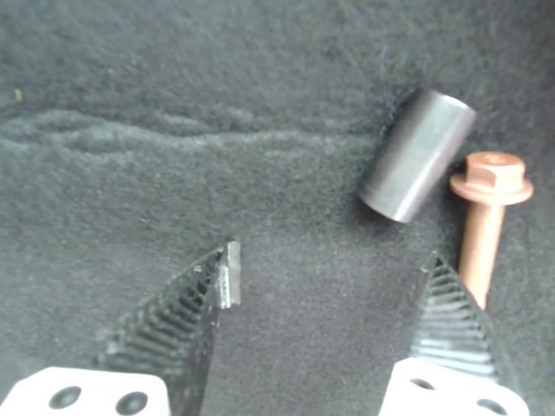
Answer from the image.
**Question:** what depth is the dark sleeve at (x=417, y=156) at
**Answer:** About 114 millimetres

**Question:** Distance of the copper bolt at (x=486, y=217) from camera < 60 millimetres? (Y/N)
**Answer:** N

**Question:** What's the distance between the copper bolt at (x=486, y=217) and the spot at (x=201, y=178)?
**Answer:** About 92 millimetres

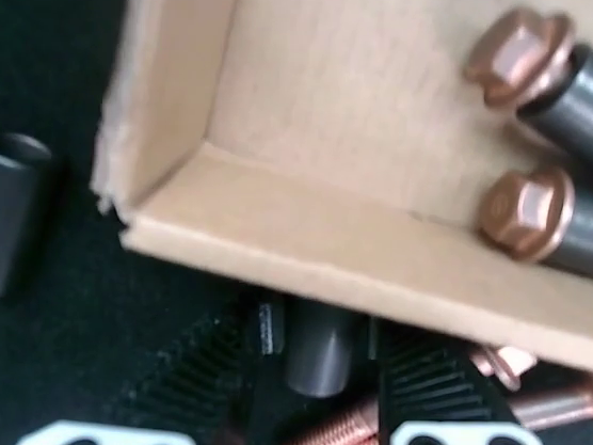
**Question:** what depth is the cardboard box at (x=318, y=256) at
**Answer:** About 95 millimetres

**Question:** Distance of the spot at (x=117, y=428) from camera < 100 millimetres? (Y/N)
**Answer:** Y

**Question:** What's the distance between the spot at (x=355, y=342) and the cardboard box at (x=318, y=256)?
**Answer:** About 43 millimetres

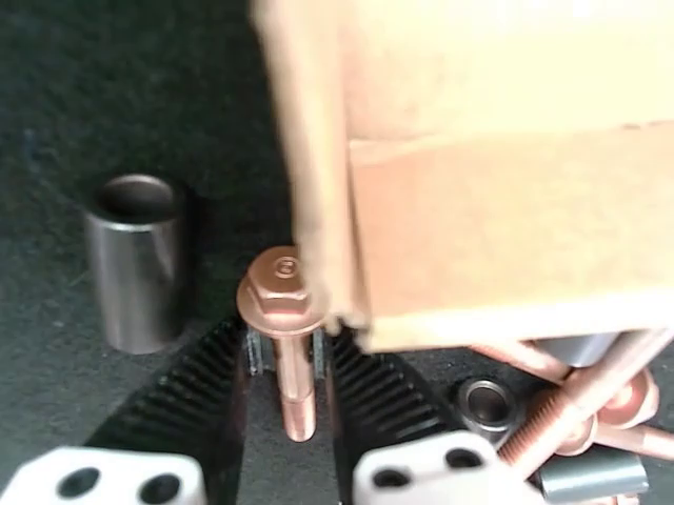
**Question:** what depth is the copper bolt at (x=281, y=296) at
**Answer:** About 93 millimetres

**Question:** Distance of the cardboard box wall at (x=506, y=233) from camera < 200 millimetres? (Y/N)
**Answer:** Y

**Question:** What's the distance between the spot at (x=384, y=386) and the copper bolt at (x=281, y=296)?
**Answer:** About 27 millimetres

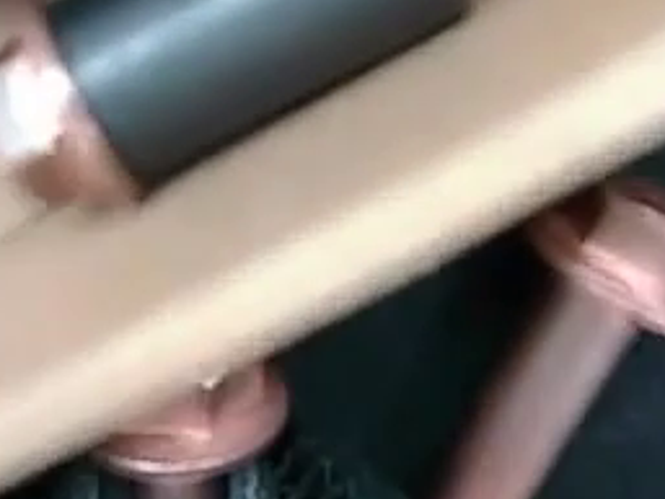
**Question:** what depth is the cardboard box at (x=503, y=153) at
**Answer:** About 80 millimetres

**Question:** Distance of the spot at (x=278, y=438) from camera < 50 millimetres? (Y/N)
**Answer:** N

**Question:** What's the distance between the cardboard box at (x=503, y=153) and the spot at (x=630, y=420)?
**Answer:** About 64 millimetres

